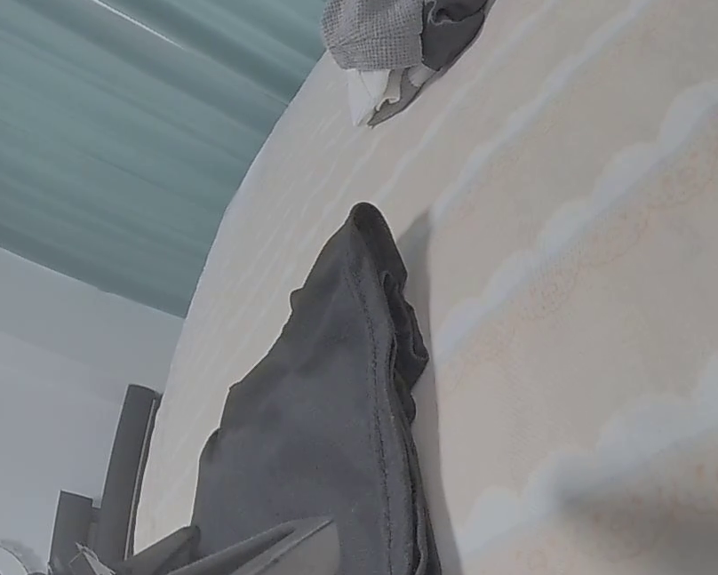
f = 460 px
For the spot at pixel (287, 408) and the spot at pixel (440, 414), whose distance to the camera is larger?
The spot at pixel (287, 408).
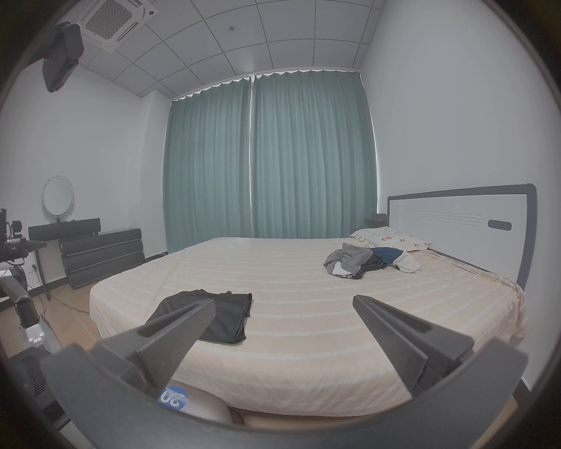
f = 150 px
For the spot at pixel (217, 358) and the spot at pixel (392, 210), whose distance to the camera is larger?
The spot at pixel (392, 210).
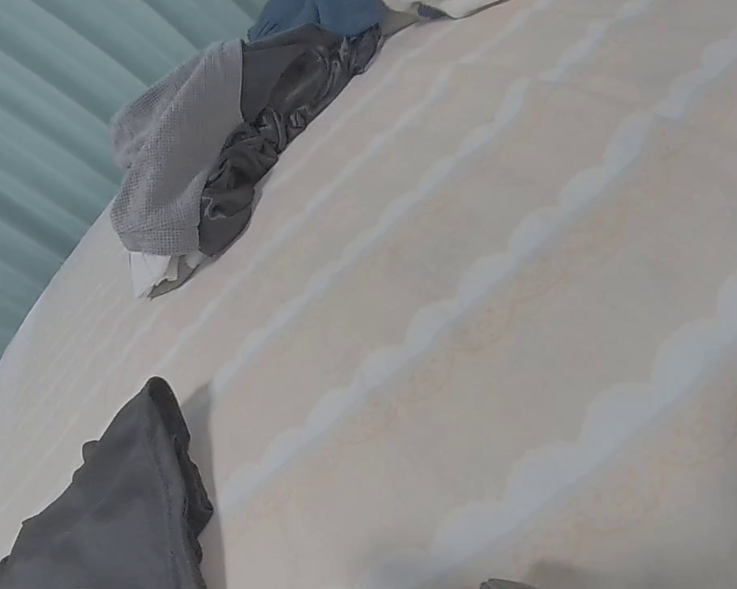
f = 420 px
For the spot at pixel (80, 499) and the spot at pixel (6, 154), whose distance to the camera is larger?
The spot at pixel (6, 154).
